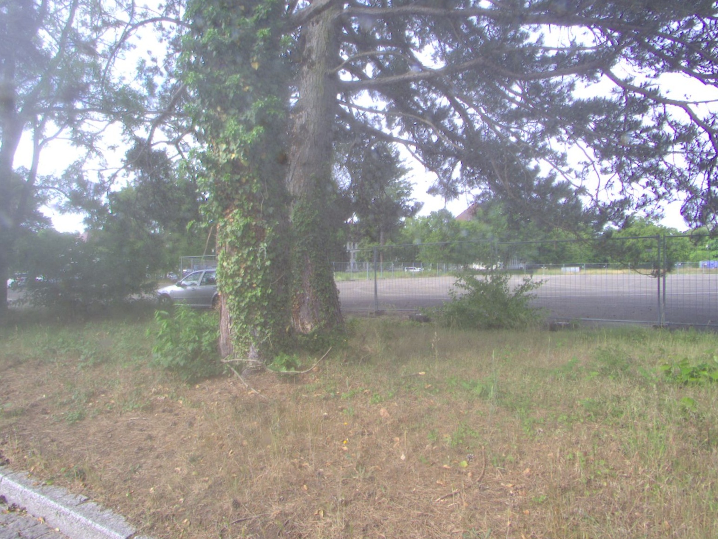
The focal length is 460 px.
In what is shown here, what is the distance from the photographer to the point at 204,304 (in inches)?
558

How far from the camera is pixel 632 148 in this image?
24.3ft

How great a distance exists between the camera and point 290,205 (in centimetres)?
551

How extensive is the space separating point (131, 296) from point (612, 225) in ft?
37.9

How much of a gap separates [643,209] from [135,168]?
10806 mm

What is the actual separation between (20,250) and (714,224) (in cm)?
1344

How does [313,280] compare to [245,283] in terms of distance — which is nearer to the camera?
[245,283]

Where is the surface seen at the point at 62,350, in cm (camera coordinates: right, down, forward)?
(-400, 105, 595)

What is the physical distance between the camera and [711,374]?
15.2 feet

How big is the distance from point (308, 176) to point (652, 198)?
6009mm

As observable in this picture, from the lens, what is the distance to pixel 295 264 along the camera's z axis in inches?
196

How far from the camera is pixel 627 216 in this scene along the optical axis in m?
8.59

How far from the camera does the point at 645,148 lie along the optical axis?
7.33m

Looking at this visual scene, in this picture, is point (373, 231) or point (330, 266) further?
point (373, 231)

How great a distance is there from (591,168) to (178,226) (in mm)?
9613

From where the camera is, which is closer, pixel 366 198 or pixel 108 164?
pixel 108 164

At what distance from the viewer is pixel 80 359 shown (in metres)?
5.86

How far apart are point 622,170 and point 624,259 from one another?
1806mm

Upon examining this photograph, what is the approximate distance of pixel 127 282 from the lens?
12.4m

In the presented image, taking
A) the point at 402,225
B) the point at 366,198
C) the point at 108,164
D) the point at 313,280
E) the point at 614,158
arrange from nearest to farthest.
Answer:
the point at 313,280 → the point at 614,158 → the point at 108,164 → the point at 366,198 → the point at 402,225

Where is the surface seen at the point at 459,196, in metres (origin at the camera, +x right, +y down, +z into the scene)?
(2.79, -1.95, 12.97)

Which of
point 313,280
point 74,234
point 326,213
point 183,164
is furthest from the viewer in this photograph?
point 74,234

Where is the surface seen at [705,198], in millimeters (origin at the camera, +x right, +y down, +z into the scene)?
(5446, -1068, 7527)
